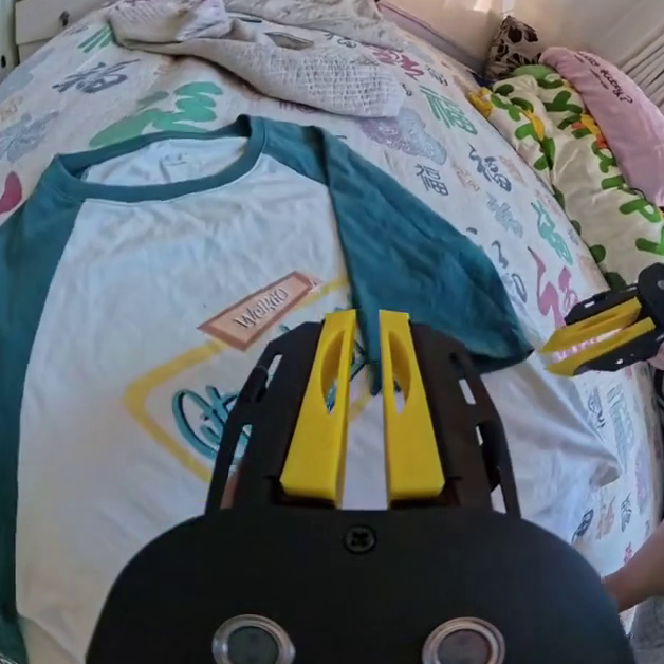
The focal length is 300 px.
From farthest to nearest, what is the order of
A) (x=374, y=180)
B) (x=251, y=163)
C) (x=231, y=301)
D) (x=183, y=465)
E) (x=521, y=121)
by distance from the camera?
(x=521, y=121) > (x=374, y=180) > (x=251, y=163) > (x=231, y=301) > (x=183, y=465)

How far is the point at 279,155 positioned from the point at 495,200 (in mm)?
342

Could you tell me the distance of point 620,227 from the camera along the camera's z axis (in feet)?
1.609

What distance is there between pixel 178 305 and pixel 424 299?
0.188 metres

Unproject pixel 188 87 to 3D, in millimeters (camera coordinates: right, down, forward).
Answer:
(-161, -249, 224)

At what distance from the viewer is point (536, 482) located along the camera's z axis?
0.228 metres

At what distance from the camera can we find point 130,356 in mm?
152

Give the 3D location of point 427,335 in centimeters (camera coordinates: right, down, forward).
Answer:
(3.4, 0.2, 10.1)

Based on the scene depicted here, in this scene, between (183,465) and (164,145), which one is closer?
(183,465)

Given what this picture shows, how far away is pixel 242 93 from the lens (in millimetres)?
269

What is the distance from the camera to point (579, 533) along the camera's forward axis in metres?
0.243

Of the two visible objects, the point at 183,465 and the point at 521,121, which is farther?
the point at 521,121

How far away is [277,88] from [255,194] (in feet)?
0.564

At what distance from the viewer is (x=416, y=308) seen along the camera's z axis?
235 millimetres

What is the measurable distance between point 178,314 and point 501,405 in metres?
0.268

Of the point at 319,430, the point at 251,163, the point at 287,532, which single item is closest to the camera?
the point at 287,532

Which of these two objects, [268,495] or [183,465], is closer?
[268,495]

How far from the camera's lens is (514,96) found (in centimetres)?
59.6

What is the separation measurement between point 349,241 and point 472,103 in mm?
710

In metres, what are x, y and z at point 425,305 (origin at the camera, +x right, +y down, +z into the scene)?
(0.078, -0.022, 0.239)

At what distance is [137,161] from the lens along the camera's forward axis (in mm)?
184

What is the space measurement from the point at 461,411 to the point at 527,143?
33.33 inches

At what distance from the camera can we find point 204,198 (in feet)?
0.674
